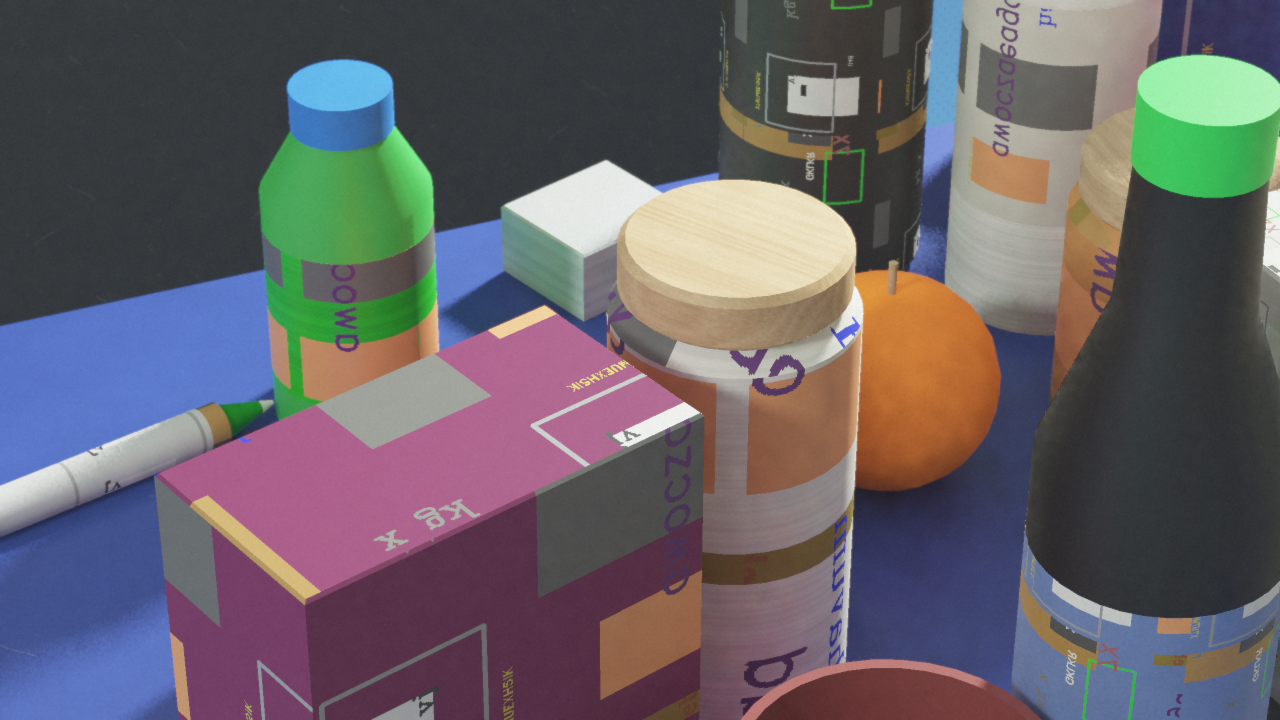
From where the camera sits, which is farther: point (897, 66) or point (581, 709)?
point (897, 66)

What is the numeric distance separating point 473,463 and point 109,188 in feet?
2.464

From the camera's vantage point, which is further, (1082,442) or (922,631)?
(922,631)

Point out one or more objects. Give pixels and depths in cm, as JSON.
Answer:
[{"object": "block", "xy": [572, 236], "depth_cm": 99.8}, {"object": "bottle", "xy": [1166, 435], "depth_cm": 67.8}]

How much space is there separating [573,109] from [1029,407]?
55.6cm

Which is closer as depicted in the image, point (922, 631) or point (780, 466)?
point (780, 466)

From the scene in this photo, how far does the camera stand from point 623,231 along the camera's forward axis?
0.763m

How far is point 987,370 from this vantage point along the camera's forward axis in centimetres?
90.5

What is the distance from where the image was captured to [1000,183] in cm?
97.3

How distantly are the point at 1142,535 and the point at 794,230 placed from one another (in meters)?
0.126

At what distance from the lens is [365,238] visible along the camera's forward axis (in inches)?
35.61

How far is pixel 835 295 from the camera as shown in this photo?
0.749 meters

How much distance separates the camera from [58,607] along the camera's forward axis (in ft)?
2.893

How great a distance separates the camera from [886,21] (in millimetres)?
959

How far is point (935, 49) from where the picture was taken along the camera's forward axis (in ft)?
9.874

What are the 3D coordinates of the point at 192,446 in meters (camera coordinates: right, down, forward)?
(-0.132, 0.026, 0.932)

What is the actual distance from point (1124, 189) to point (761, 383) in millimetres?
184

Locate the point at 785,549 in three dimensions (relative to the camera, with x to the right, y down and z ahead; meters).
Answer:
(0.036, 0.047, 0.777)
